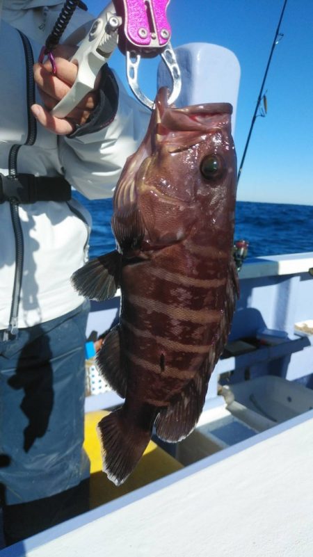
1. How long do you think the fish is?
Roughly 410 millimetres
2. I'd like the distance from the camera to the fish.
Roughly 594 millimetres
